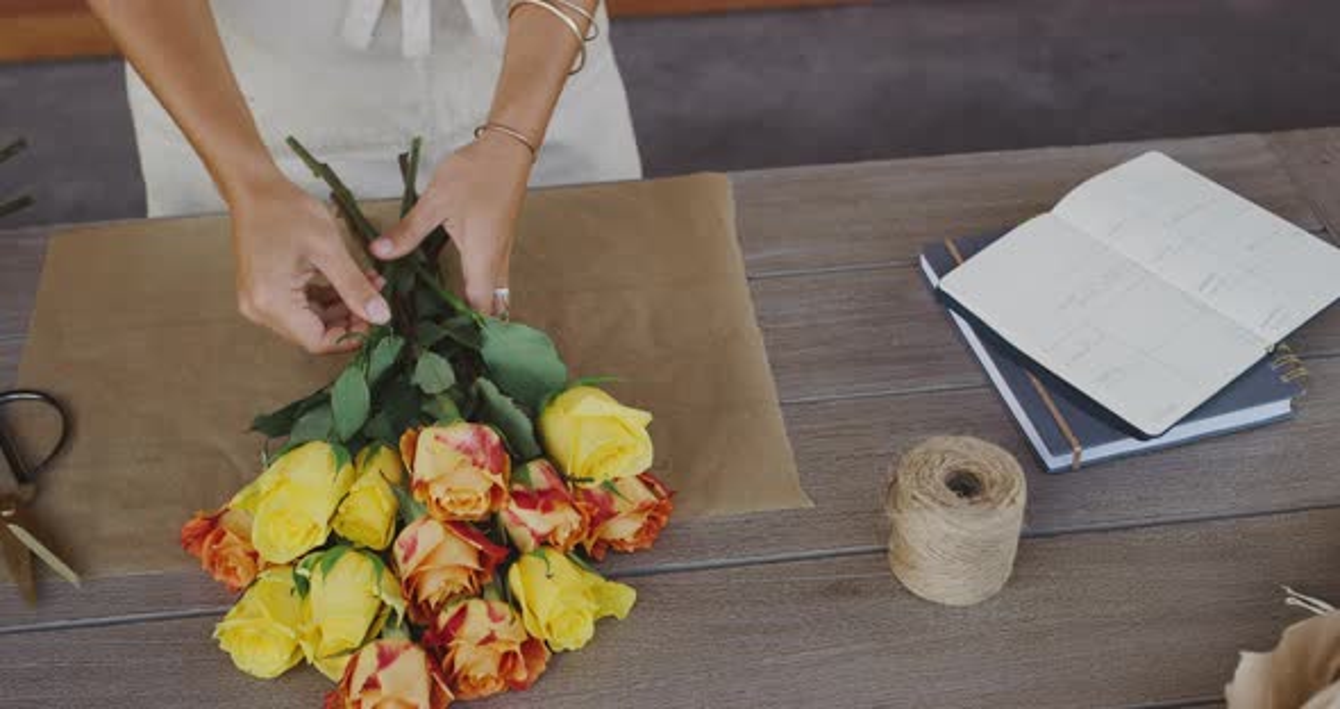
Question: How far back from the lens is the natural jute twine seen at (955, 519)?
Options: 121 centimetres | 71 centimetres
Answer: 121 centimetres

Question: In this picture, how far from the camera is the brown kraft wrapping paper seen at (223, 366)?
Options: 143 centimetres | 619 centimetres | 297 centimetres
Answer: 143 centimetres

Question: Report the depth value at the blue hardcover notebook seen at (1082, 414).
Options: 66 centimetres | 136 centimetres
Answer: 136 centimetres

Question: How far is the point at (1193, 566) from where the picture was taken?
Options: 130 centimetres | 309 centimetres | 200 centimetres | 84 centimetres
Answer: 130 centimetres

